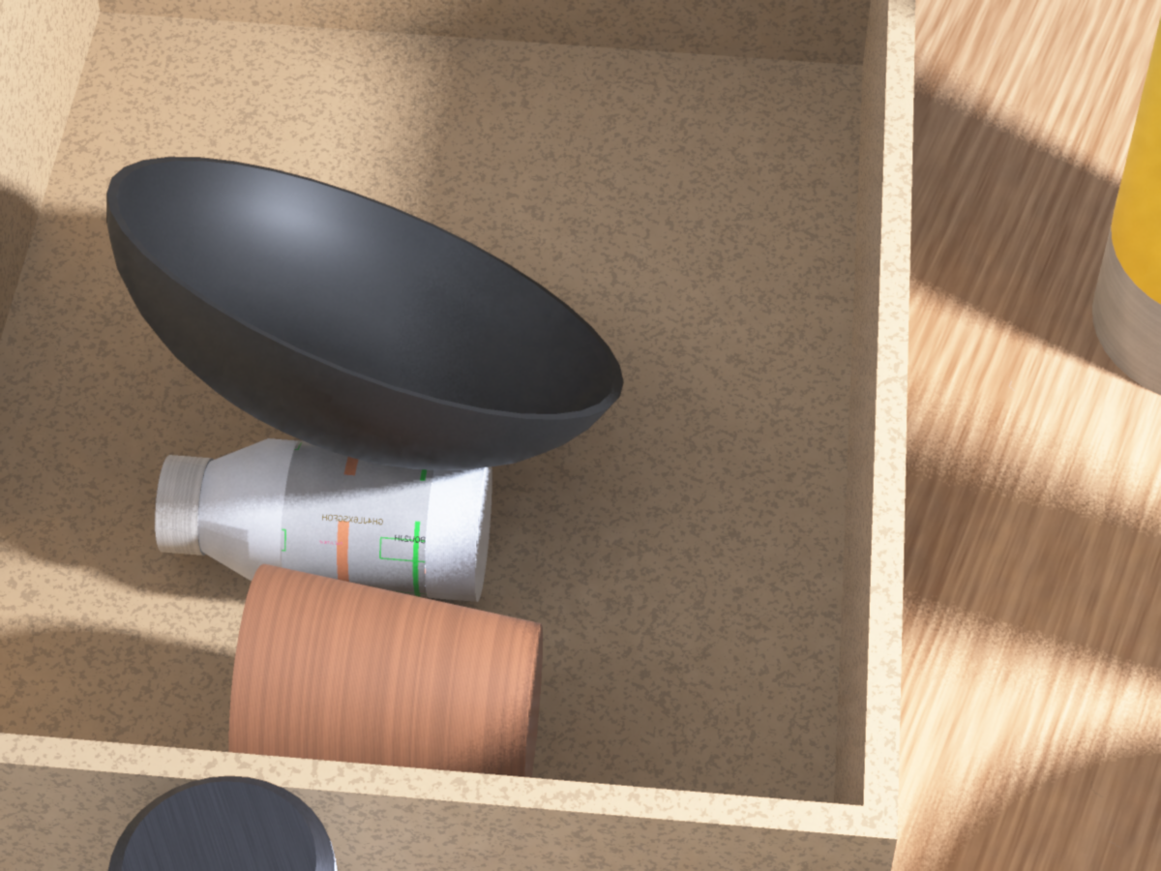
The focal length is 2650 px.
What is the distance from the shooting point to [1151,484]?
856 mm

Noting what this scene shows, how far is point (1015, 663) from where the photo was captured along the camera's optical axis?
31.98 inches

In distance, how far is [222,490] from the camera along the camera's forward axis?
0.799m

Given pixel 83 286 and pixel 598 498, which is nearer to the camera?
pixel 598 498

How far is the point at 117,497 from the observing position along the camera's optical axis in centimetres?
84.5

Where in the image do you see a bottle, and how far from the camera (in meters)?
[330,518], 0.791 meters

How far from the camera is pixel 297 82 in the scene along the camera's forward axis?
37.95 inches

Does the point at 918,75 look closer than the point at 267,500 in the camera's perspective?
No

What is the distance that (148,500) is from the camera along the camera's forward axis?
2.772 feet

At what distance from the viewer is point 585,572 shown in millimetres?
829

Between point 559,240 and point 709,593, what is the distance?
0.512 ft

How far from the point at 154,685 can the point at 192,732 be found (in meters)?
0.021

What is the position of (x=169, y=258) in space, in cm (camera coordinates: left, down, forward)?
(12.7, -5.5, 82.0)

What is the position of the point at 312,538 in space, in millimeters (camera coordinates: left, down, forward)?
(80, 31, 792)

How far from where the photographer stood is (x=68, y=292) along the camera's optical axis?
90.0cm

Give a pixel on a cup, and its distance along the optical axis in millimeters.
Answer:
(382,678), 728 millimeters

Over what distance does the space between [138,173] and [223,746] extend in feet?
0.574

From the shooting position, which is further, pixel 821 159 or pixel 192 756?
pixel 821 159

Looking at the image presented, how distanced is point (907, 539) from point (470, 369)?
150 mm
